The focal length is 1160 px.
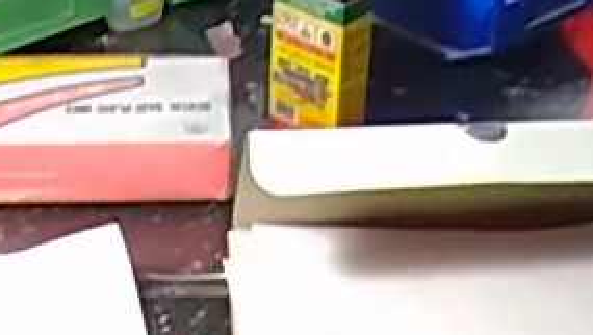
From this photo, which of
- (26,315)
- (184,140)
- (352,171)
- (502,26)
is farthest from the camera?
(502,26)

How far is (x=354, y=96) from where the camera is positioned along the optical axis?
517mm

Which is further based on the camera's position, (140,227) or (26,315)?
(140,227)

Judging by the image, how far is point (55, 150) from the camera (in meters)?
0.46

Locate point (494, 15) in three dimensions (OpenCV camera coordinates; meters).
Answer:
(0.098, -0.076, 0.577)

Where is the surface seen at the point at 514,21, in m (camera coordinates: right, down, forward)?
(0.108, -0.072, 0.576)

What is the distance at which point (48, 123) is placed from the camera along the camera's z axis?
1.555 ft

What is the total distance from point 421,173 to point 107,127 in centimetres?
17.4

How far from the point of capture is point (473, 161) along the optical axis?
347mm

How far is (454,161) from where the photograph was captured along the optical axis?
0.35m

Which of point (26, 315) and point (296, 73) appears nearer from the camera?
point (26, 315)

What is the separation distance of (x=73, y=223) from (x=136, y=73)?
0.08m

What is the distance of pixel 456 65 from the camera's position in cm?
60.2

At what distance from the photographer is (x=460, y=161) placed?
34.7 cm

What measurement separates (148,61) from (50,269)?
5.89 inches

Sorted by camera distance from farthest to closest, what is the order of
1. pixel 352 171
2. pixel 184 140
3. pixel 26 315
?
1. pixel 184 140
2. pixel 26 315
3. pixel 352 171

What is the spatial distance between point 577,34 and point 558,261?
0.34m

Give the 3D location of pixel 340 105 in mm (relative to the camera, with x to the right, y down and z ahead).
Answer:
(19, -27, 508)

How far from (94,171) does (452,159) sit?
176mm

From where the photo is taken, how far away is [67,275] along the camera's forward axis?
15.87 inches

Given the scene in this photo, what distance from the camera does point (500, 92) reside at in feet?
1.94

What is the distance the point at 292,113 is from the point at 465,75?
0.12m

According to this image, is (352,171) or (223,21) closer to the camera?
(352,171)
